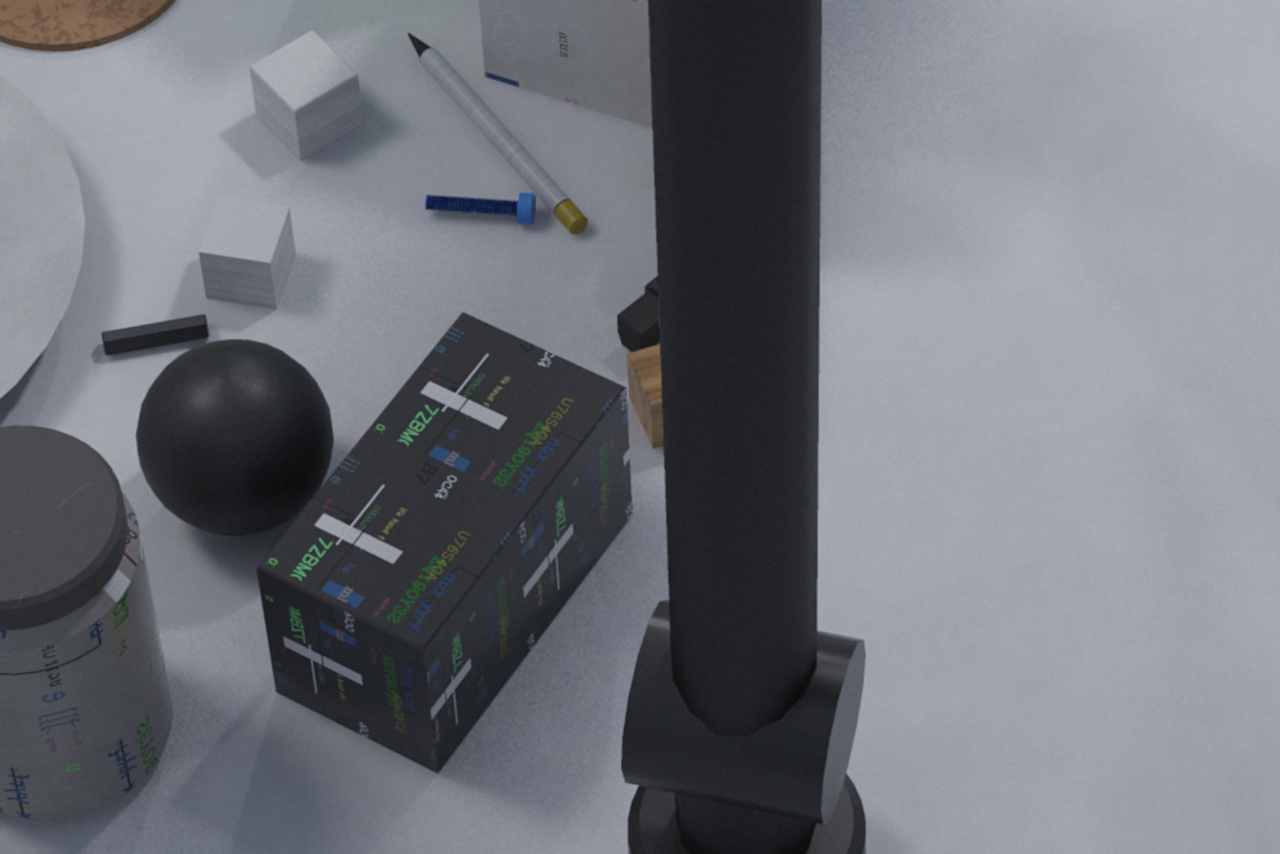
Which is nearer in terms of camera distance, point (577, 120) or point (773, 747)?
point (773, 747)

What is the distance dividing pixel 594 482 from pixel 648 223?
157mm

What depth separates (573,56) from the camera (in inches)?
66.32

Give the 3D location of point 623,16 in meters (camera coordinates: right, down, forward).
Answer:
(-0.006, -0.146, 1.656)

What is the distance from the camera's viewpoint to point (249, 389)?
154.6 centimetres

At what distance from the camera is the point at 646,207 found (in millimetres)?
1675

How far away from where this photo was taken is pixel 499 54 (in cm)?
170.1

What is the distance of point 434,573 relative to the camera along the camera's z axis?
1.49 m

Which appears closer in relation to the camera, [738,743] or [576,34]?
[738,743]

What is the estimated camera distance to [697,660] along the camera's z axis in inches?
54.09

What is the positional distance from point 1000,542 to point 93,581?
32.4cm

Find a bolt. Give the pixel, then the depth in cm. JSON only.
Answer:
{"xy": [487, 206], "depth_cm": 166.8}

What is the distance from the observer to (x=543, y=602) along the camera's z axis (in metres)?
1.55

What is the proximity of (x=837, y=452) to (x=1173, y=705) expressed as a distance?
0.15 meters

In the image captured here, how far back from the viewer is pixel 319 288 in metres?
1.66

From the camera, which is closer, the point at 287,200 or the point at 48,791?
the point at 48,791

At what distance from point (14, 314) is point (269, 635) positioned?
7.25 inches

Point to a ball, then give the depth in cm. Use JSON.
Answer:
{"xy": [234, 437], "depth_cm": 154.1}

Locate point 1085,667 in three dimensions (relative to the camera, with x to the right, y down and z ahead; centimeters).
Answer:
(14.8, 8.0, 154.7)
